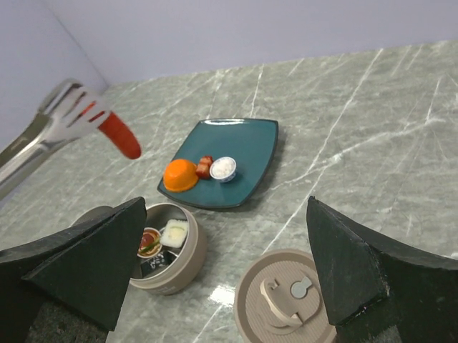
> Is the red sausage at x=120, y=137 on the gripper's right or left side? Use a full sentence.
To center on the red sausage at x=120, y=137, the arm must translate left.
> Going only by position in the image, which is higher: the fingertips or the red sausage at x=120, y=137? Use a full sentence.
In the image, the red sausage at x=120, y=137 appears higher than the fingertips.
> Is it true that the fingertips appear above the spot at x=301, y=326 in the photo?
Yes.
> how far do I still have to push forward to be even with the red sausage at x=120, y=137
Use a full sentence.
The fingertips would draw even with the red sausage at x=120, y=137 after a forward move of 0.171 meters.
